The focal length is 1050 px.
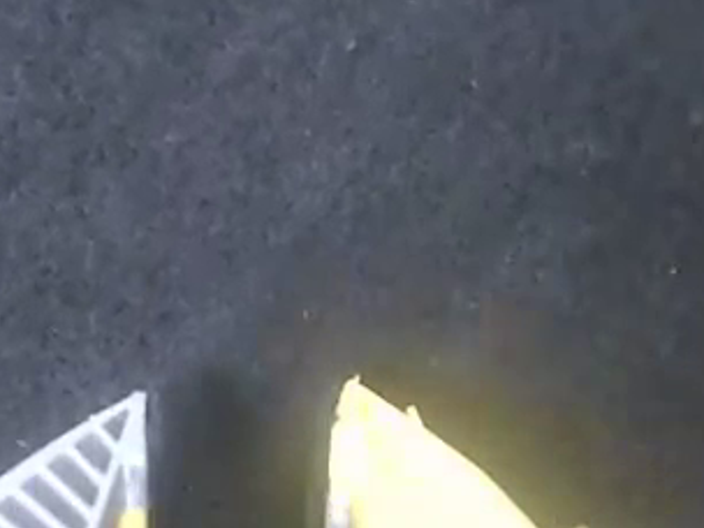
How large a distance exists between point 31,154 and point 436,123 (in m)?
0.051

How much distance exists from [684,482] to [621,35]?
0.059 m

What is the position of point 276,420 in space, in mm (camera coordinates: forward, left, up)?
(134, 10, -20)

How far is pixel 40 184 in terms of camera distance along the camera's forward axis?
0.418 feet

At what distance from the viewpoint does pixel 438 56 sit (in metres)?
0.136

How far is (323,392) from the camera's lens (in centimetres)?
13.5

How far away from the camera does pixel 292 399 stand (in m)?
0.134

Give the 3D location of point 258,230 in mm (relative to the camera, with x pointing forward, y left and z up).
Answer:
(133, 12, 4)

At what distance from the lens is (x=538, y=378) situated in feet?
0.459

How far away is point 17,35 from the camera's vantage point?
0.415 ft

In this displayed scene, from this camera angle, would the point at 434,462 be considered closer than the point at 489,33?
Yes

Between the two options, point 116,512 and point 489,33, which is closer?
point 116,512

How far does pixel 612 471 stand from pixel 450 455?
1.45 inches

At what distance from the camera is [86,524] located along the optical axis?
0.336 feet

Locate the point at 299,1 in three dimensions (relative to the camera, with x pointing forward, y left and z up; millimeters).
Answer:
(133, 7, 33)

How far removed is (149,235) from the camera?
0.427 feet

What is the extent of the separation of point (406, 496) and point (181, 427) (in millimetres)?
36

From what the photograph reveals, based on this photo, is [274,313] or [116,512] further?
[274,313]

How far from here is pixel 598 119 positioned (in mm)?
141

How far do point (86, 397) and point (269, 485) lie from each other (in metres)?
0.026

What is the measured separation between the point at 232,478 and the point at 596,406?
49 mm
